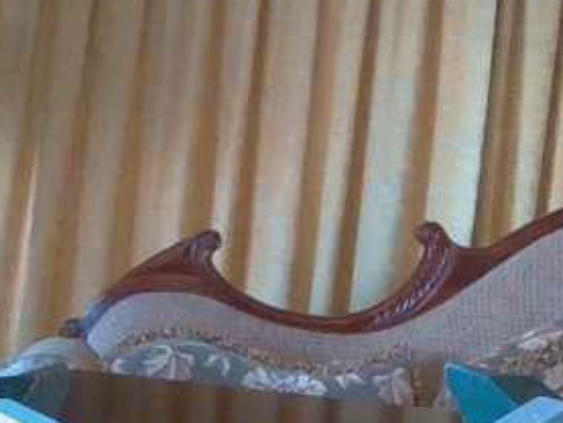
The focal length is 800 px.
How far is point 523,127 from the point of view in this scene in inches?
103.24

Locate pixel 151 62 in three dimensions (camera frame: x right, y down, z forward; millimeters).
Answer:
(-417, -477, 2520)

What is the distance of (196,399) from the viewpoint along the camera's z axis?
0.788 meters

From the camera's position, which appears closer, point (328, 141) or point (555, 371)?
point (555, 371)

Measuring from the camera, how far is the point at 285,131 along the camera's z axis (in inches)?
100.44

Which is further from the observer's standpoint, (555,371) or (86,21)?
(86,21)

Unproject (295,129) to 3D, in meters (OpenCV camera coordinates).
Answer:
(0.041, -0.262, 2.552)

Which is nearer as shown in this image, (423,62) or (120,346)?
(120,346)

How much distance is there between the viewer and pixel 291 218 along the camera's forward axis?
2558 mm

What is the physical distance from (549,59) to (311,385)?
1.441m

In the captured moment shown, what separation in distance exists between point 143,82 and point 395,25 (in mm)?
820

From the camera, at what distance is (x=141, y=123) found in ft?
8.285

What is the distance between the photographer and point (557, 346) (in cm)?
182.0

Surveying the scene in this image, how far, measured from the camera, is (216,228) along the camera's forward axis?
2.540 meters

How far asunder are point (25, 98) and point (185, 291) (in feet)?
3.142

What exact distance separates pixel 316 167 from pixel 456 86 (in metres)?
0.508

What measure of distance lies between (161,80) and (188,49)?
12.8 cm

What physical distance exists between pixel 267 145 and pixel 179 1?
538 millimetres

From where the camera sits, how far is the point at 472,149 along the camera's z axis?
254.3 cm

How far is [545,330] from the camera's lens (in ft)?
6.157

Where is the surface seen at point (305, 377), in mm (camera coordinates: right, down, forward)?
(51, 369, 1804)
